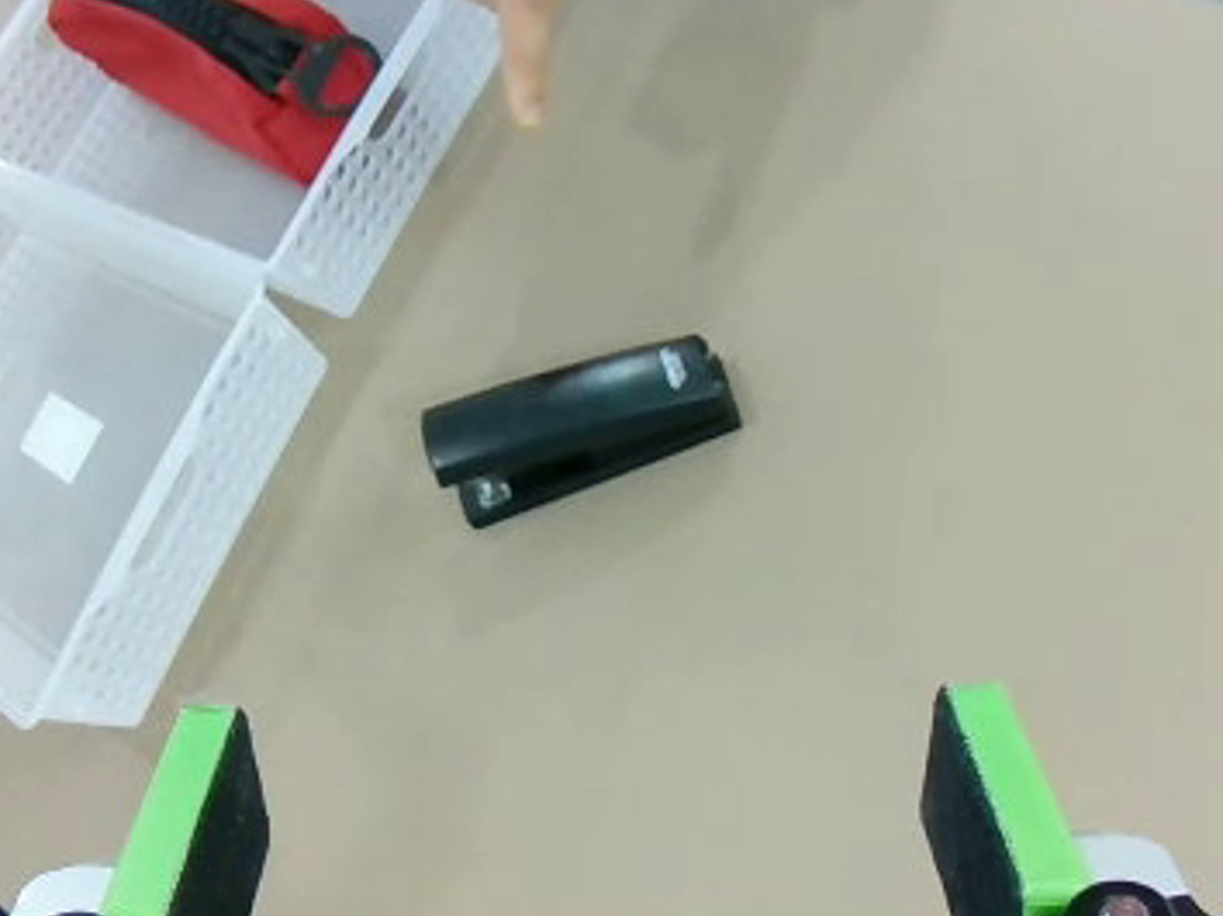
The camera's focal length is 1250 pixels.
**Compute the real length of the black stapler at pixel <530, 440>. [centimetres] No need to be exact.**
11 centimetres

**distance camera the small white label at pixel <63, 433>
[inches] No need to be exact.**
24 inches

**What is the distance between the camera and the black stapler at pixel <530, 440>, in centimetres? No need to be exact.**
46 centimetres

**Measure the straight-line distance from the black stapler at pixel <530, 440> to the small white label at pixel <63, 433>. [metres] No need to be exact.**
0.29 metres

